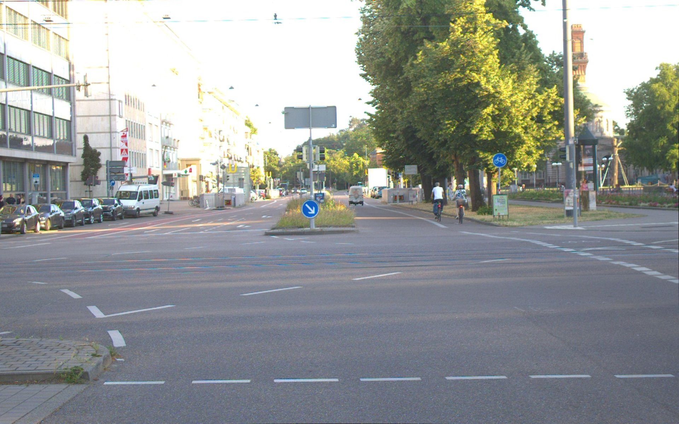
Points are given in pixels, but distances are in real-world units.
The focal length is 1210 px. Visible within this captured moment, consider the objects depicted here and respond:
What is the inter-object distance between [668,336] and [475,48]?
46.4 m

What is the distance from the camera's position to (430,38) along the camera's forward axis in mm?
68970

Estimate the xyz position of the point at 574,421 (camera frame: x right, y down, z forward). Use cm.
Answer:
(162, 145, 825)

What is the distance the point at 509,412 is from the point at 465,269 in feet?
42.7

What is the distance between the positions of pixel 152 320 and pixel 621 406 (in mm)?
7193

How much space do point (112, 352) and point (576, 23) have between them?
44161 mm

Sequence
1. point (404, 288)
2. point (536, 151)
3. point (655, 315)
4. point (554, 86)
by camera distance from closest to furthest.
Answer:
point (655, 315) → point (404, 288) → point (536, 151) → point (554, 86)

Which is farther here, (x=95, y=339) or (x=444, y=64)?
(x=444, y=64)

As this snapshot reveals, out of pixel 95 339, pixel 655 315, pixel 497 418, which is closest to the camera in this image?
pixel 497 418

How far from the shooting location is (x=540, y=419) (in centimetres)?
837

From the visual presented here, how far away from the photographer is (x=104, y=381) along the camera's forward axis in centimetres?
994

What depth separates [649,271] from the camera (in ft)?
66.4

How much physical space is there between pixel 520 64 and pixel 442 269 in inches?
1923

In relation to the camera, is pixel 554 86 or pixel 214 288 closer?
pixel 214 288

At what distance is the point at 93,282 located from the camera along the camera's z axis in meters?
20.0

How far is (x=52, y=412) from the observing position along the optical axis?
8600 mm

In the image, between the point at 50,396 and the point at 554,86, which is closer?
the point at 50,396

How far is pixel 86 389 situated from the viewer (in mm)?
9619

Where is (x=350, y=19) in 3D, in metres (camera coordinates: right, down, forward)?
(0.30, -4.11, 26.54)

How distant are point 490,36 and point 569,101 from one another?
619 cm

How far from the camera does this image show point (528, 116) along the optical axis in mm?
58149

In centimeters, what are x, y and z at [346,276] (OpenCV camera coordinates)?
(16, 115, 2043)

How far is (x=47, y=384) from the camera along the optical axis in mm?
9817
